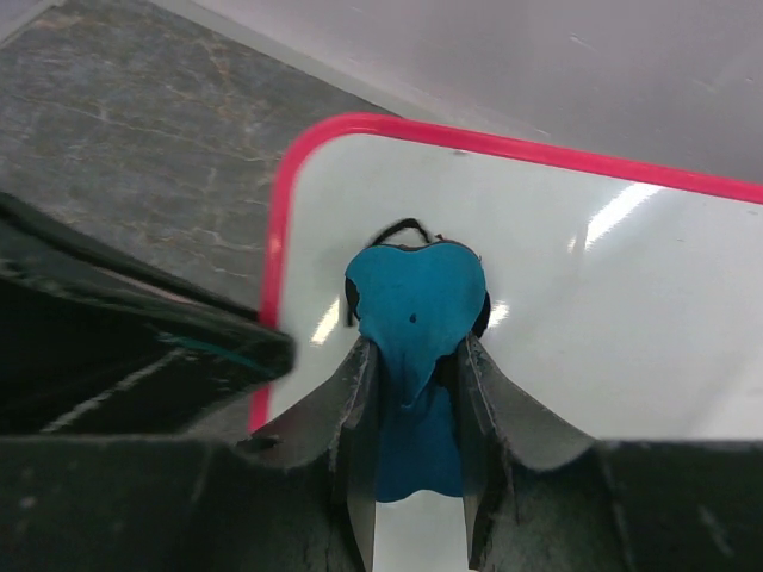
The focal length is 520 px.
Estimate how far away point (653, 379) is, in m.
0.163
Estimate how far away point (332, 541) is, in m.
0.064
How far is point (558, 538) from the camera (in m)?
0.052
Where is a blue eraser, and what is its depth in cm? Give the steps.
Pixel: (415, 298)
Endpoints: (410, 247), (445, 495)
Span in pixels = sqrt((445 - 410)**2 + (495 - 247)**2) = 250 px
Real span ~ 6.6 cm
Depth = focal length * real span / span in pixels = 520 * 6.6 / 250 = 13.7 cm
